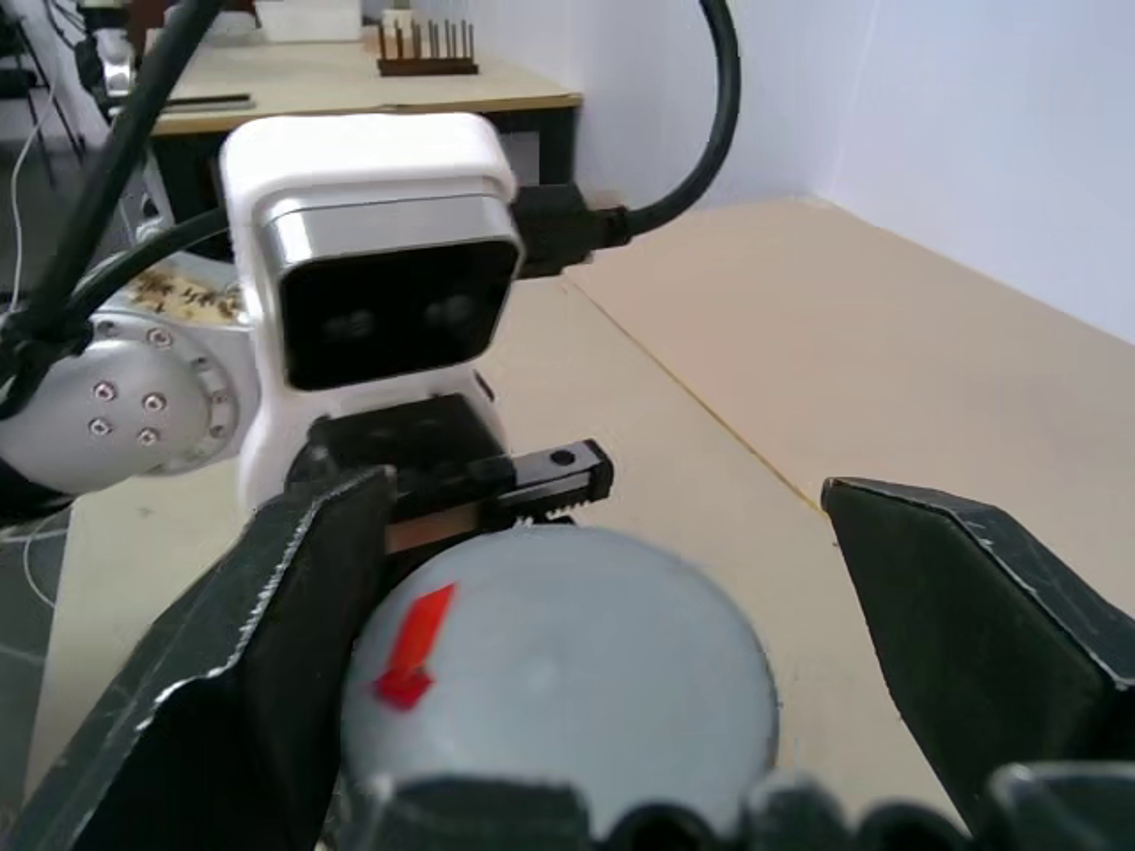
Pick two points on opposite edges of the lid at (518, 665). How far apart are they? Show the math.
Physical span: about 4.8 cm
Edge pixels: (364, 632), (775, 721)
Span in the image = sqrt((775 - 364)^2 + (721 - 632)^2) = 421 px
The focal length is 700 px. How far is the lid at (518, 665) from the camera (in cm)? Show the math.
Distance = focal length * physical span / span in the image = 700 * 4.8 / 421 = 8.0 cm
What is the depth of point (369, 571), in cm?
8.3
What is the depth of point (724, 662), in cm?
8.2
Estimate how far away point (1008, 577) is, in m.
0.065
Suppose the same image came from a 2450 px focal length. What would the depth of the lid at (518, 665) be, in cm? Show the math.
Distance = focal length * physical span / span in the image = 2450 * 4.8 / 421 = 27.9 cm
